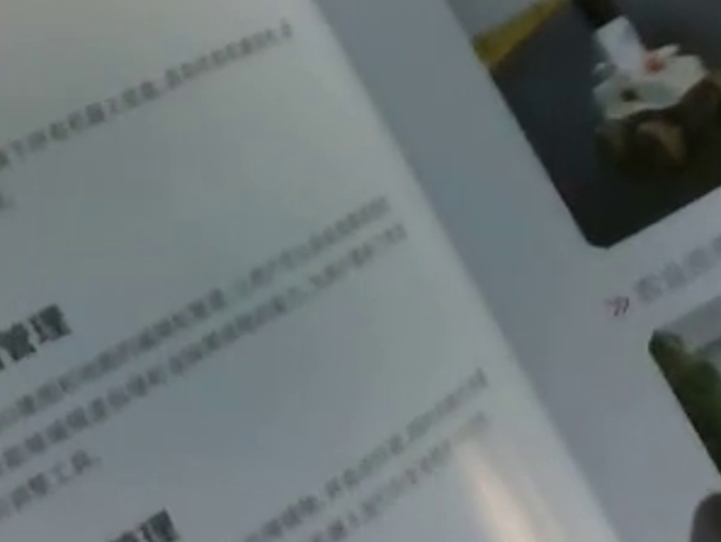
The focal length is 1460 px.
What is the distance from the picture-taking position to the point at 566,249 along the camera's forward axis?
22.9cm

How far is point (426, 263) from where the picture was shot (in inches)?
8.58

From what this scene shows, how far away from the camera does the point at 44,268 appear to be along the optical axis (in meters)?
0.188

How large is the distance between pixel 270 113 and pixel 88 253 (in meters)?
0.036

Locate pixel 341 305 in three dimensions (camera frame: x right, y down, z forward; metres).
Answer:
(-0.003, 0.005, 0.208)

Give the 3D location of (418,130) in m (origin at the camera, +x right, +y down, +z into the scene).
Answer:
(0.009, -0.022, 0.226)

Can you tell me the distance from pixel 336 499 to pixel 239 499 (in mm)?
14

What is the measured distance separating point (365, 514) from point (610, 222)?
61 millimetres

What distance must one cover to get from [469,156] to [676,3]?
0.129ft

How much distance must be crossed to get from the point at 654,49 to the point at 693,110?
0.43 inches

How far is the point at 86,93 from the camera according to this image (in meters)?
0.196

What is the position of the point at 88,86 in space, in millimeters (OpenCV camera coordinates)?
(-37, -25, 197)

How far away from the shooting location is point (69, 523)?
18.3 centimetres

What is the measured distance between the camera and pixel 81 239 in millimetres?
191

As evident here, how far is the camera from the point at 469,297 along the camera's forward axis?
22.1 cm

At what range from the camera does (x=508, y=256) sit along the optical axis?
0.742ft

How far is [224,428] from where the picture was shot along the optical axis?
195mm

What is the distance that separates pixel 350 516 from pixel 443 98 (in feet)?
0.221
